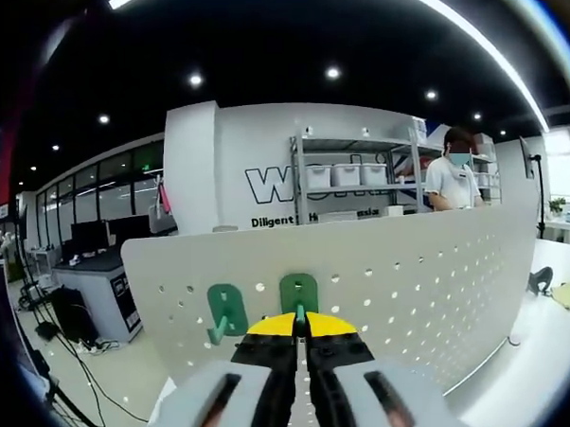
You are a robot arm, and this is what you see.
Prompt: the spot at pixel (154, 154) vs the white perforated mounting plate seen at (434, 272), which is further away
Response: the spot at pixel (154, 154)

Prompt: the spot at pixel (216, 117) vs the green hook seen at (298, 293), which is further away
Response: the spot at pixel (216, 117)

Prompt: the spot at pixel (401, 164) vs the spot at pixel (416, 272), which is further away
Response: the spot at pixel (401, 164)

Prompt: the spot at pixel (174, 346) vs the spot at pixel (293, 150), which is further away
Response: the spot at pixel (293, 150)

Prompt: Report the depth value at the spot at pixel (267, 109). Round it.
Response: 2.5 m

Prompt: Length of the straight line joining the spot at pixel (216, 117) and the green hook seen at (298, 293)? Round it.
Response: 2.7 m

